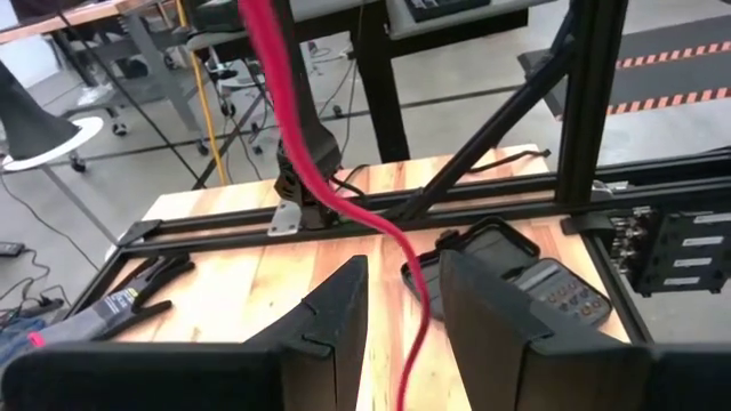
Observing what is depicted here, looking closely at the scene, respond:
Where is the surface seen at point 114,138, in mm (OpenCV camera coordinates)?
(-2336, -650, 3373)

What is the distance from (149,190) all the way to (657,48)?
349.0 cm

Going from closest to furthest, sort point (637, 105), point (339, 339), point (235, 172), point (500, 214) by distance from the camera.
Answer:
point (339, 339) < point (500, 214) < point (637, 105) < point (235, 172)

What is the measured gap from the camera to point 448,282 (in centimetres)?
9.5

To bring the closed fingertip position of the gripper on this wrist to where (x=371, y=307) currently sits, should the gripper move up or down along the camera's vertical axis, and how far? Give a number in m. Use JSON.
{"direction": "down", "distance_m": 0.105}

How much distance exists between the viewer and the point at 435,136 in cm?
218.8

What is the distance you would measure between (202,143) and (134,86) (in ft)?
3.117

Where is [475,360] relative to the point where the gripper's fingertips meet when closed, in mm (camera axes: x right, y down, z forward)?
(13, 14, -30)

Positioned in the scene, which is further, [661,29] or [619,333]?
[661,29]

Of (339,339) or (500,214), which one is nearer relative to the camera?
(339,339)

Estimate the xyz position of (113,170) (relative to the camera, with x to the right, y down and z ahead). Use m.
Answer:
(-2.030, -0.307, 2.919)

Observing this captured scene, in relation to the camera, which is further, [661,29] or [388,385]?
[661,29]

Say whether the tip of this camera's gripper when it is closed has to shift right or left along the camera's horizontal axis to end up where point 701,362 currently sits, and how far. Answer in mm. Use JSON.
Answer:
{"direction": "right", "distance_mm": 21}

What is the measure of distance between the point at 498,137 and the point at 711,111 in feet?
6.635

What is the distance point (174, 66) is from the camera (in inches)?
115.24

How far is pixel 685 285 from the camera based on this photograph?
1.831ft

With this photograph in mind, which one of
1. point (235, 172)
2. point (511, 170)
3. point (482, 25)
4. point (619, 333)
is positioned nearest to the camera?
point (619, 333)

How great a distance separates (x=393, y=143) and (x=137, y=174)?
8.377ft

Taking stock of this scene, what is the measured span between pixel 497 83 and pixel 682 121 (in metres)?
1.075

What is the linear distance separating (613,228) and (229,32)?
2.631 feet

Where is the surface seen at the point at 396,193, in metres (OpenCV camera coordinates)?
(0.046, -0.025, 0.599)

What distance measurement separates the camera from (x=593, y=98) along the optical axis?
0.397 m

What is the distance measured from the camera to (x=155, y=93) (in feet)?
10.064

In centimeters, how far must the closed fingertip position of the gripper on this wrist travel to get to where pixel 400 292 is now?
37.8

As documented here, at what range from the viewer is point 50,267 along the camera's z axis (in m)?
2.107

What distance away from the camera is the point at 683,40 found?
2352mm

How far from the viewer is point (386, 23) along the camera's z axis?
0.785m
